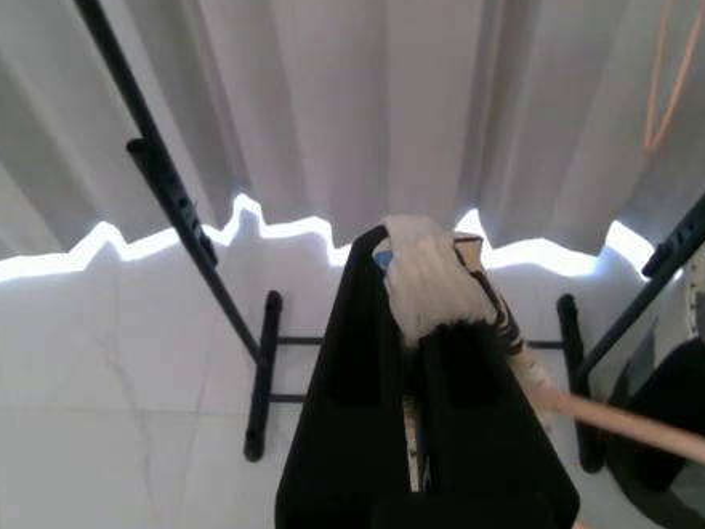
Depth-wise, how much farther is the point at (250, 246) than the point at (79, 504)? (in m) ~0.314 meters
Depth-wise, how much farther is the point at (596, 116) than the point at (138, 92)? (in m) ~0.459 meters
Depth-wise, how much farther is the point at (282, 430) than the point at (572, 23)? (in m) ~0.268 meters
